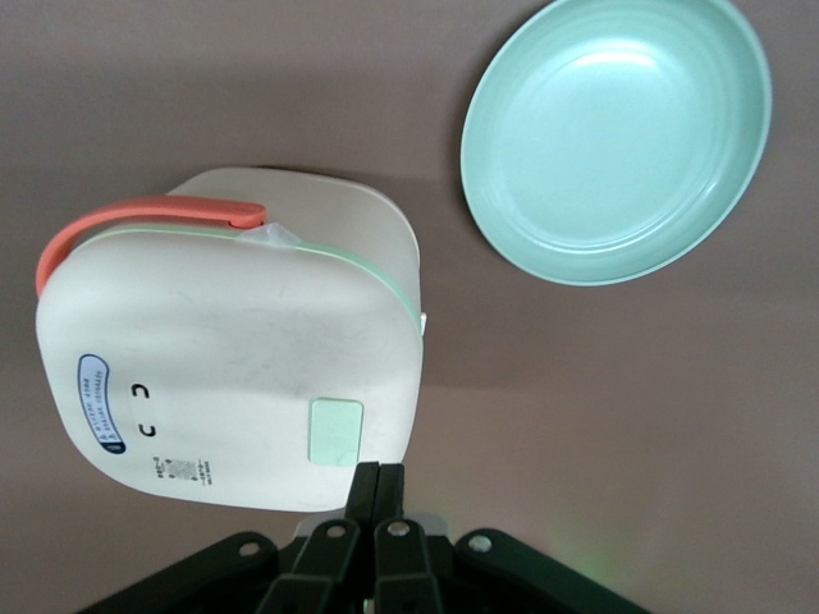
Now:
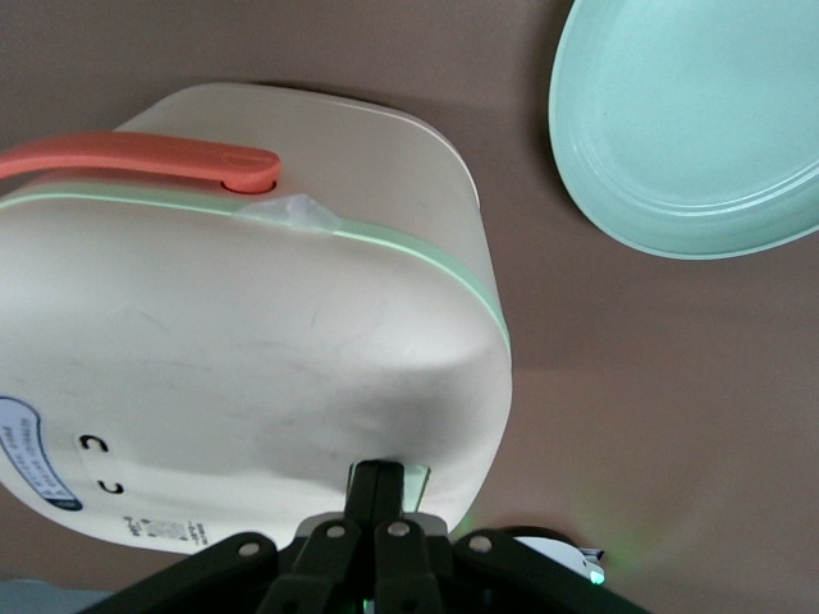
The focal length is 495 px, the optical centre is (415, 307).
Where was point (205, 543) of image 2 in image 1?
[209, 482]
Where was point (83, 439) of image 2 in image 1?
[134, 387]
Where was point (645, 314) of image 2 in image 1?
[569, 335]
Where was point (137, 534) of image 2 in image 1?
[161, 475]
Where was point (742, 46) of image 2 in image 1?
[594, 131]
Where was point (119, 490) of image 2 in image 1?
[152, 433]
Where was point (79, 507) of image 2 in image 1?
[123, 449]
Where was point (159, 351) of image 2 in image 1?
[188, 317]
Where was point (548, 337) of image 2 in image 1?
[493, 359]
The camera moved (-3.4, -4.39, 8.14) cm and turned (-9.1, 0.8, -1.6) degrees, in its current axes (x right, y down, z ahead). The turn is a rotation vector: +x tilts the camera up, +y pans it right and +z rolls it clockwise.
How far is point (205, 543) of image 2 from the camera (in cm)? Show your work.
Same point in image 1: (209, 482)
Lens distortion: small
With the camera's turn undone = (209, 482) rotated by (9.1, -0.8, 1.6) degrees = (206, 393)
Disparity in y = 393 - 543 = -150 px
Pixels from centre = 393 - 307 = 86 px
Depth = (focal length * move down - pixels from centre * move ahead) / disparity = (495 * (-4.39) - 86 * 8.14) / (-150) = (-2173.05 - 700.04) / (-150) = -2873.09 / (-150) = 19.2 cm
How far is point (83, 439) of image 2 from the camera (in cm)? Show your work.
Same point in image 1: (134, 387)
Lens distortion: small
With the camera's turn undone = (134, 387) rotated by (9.1, -0.8, 1.6) degrees = (127, 300)
Disparity in y = 300 - 439 = -139 px
Pixels from centre = 300 - 307 = -7 px
Depth = (focal length * move down - pixels from centre * move ahead) / disparity = (495 * (-4.39) - (-7) * 8.14) / (-139) = (-2173.05 - (-56.98)) / (-139) = -2116.07 / (-139) = 15.2 cm
